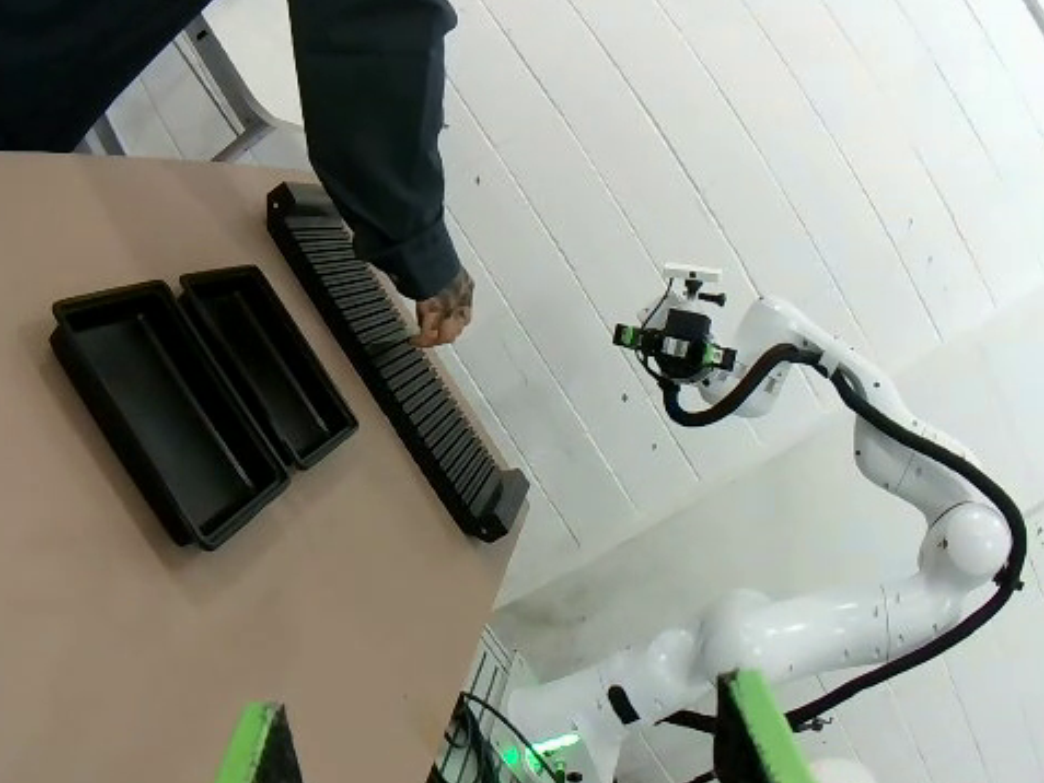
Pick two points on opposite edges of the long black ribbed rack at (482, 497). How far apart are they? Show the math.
Physical size ≈ 47.2 cm
Edges: (274, 193), (511, 529)
Apparent size = √((511 - 274)² + (529 - 193)²) = 411 px
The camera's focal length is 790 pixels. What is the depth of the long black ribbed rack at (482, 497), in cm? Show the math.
Distance = focal length · physical size / apparent size = 790 · 47.2 / 411 = 90.7 cm
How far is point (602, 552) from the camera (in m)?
2.094
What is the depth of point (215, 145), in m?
2.098
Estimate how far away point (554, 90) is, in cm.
186.3
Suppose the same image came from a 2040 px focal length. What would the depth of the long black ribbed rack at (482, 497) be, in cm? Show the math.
Distance = focal length · physical size / apparent size = 2040 · 47.2 / 411 = 234.3 cm
